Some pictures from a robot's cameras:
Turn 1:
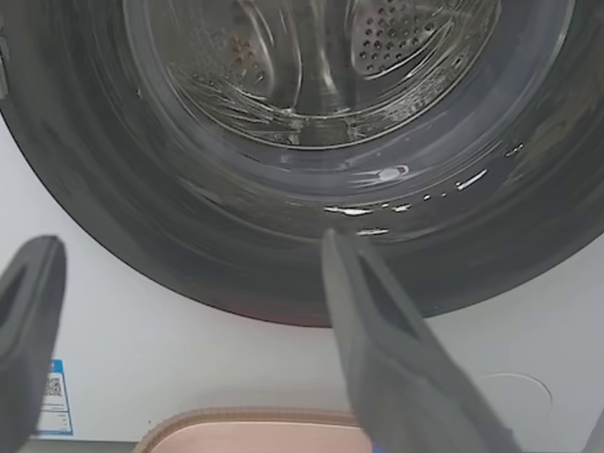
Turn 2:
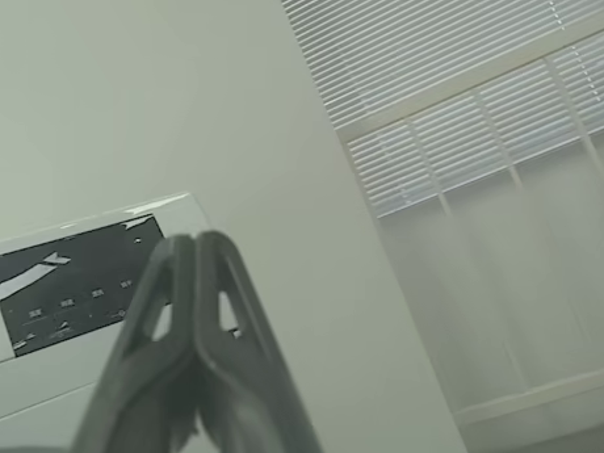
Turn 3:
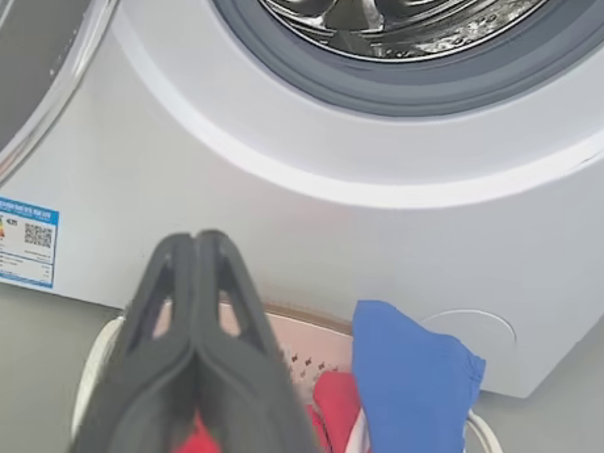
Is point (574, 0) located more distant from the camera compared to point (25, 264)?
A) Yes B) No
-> B)
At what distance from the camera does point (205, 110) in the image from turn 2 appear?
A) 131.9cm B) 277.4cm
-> A)
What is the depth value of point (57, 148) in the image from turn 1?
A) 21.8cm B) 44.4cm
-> B)
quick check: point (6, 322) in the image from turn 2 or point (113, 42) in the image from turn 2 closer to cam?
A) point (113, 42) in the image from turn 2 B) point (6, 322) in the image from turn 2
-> B)
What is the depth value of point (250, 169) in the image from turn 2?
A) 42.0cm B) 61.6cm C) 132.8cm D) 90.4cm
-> C)
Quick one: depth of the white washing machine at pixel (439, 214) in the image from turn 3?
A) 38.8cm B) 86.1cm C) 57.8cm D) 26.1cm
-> C)
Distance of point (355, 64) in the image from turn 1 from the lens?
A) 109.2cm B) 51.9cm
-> B)
